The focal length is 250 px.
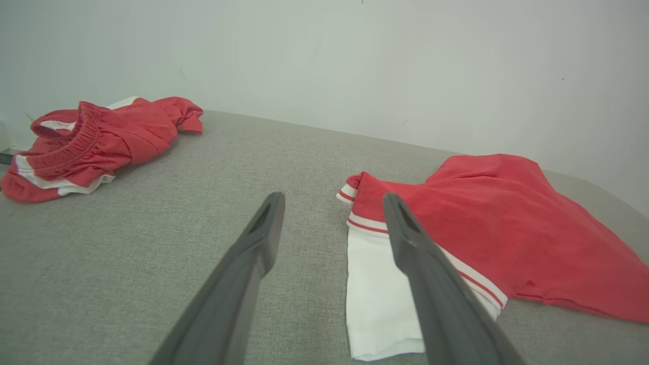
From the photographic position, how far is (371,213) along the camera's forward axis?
0.745 feet

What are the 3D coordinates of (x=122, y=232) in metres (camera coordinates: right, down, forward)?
(-0.178, 0.052, 0.216)

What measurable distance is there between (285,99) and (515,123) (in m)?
0.645

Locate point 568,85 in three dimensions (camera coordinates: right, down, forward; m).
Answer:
(0.656, -0.238, 0.638)

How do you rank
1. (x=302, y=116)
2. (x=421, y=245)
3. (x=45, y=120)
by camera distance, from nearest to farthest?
(x=421, y=245)
(x=45, y=120)
(x=302, y=116)

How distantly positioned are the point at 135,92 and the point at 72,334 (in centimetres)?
66.6

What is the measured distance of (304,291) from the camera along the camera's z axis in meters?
0.201

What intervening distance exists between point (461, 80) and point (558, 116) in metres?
0.326

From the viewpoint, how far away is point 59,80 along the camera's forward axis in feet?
2.039

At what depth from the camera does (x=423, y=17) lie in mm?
561

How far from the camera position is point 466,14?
0.558m

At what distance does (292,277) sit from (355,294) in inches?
2.11

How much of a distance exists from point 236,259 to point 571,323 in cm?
31.1

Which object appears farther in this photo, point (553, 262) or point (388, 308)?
point (553, 262)

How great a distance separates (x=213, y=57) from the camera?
59.9 cm

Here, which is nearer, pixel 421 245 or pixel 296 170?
pixel 421 245

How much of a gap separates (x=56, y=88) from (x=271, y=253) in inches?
36.40

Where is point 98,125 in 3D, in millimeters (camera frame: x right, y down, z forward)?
(-240, -52, 258)

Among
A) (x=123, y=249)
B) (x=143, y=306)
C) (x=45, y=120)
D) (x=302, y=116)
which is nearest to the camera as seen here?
(x=143, y=306)

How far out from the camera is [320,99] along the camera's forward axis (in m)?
0.653

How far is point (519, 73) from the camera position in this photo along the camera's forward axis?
0.623 metres

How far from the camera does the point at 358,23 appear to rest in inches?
22.24
